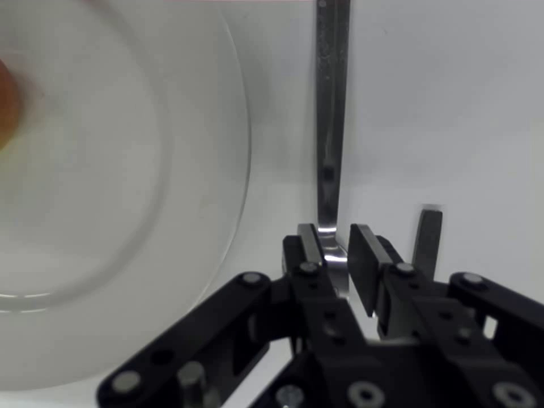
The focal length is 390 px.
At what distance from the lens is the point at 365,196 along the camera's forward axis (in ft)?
0.65

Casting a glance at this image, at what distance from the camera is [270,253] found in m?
0.20

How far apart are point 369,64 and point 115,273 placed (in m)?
0.16

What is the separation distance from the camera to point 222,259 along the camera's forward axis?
17.9cm

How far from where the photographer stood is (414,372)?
85 mm

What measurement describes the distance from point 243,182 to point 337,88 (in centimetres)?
6.5

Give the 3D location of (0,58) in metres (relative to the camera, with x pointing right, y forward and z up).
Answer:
(-0.132, 0.184, 0.071)

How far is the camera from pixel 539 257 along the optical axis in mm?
202

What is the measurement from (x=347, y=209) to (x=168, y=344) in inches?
5.12

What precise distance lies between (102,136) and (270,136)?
83 mm

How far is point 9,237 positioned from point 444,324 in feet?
0.68

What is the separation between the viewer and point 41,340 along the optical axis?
0.648ft

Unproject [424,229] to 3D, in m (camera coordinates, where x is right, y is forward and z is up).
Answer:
(0.077, 0.199, -0.013)

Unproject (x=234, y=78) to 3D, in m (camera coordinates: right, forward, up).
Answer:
(-0.017, 0.171, 0.056)

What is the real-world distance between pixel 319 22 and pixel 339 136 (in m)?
0.06

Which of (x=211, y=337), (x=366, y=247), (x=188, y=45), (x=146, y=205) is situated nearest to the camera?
(x=211, y=337)

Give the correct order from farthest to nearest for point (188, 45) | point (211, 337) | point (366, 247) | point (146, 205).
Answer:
point (146, 205) > point (188, 45) > point (366, 247) > point (211, 337)

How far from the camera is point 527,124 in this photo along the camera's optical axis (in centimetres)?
19.2

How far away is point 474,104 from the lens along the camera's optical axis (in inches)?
7.50

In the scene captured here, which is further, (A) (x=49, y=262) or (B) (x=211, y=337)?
(A) (x=49, y=262)

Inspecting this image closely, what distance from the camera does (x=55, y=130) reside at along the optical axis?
0.621 ft

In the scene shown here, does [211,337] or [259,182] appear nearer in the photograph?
[211,337]

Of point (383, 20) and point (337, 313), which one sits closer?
point (337, 313)
